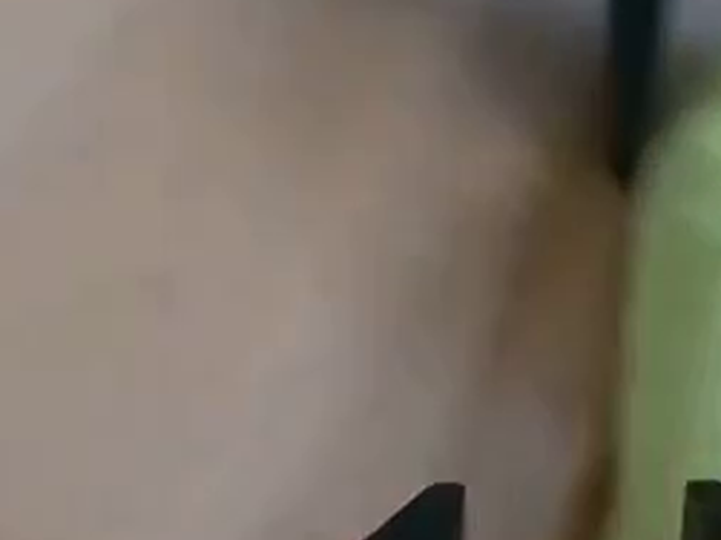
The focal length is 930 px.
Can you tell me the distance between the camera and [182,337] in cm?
14.5

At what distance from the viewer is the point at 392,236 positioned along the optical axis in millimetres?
158

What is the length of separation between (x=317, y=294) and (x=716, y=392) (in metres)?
0.06

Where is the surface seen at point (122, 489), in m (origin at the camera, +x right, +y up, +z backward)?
(-0.033, -0.031, -0.134)

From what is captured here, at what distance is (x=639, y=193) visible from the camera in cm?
16.4

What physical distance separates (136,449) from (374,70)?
7.9 centimetres

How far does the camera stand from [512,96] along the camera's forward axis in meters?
0.17

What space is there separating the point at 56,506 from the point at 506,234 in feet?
0.27

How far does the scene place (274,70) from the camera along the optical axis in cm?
17.0

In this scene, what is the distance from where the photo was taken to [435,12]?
181 mm

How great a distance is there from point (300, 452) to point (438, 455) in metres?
0.02

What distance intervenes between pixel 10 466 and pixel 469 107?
96 mm

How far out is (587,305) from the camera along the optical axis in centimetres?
15.5

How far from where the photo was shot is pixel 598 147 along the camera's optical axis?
171mm

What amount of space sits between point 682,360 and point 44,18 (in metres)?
0.12

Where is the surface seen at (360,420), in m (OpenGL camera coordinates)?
(0.000, -0.023, -0.142)

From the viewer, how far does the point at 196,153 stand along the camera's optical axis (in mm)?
161

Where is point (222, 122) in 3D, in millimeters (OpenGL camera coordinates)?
(-22, 24, -164)
